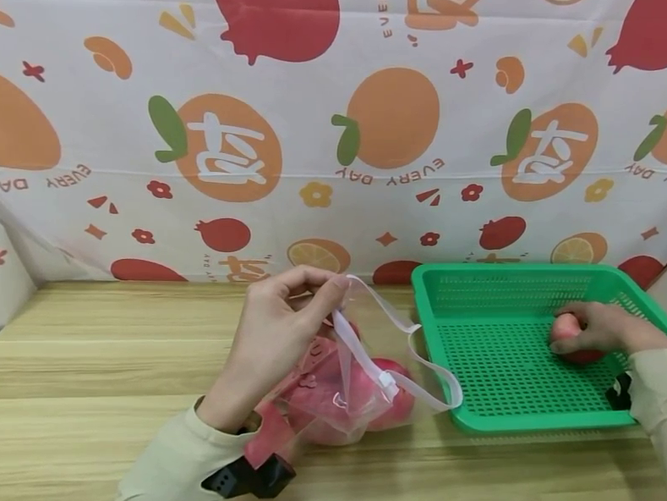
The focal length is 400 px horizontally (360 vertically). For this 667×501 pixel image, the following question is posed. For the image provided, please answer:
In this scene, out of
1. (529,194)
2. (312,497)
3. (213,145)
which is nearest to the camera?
(312,497)

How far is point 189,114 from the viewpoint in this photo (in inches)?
17.80

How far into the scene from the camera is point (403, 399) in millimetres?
404

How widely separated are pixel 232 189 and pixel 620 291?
0.617 metres

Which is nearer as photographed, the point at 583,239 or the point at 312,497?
the point at 312,497

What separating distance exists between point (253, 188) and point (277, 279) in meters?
0.244

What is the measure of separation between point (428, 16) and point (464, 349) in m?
0.473

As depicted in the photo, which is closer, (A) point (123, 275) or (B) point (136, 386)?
(B) point (136, 386)

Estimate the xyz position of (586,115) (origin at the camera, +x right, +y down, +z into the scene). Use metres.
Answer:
(0.318, -0.188, 0.473)

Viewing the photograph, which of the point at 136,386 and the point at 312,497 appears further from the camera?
the point at 136,386

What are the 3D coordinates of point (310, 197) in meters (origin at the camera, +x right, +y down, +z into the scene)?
(-0.031, -0.079, 0.535)

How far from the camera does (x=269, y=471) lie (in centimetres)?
31.5

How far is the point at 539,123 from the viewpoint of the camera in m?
0.471

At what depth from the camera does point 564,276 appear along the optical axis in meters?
0.620

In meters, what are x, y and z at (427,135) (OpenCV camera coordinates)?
(0.114, -0.154, 0.473)

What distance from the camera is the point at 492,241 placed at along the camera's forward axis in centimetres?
61.7

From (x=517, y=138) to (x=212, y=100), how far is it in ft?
1.200

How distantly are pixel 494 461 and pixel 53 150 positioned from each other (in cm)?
65.5

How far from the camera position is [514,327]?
2.035 ft

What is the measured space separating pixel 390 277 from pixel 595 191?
34.7 cm

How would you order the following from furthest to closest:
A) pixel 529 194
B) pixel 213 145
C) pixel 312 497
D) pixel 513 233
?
pixel 513 233 > pixel 529 194 > pixel 213 145 > pixel 312 497

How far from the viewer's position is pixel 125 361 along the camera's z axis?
0.534 metres

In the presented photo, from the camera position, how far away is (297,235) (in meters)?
0.590
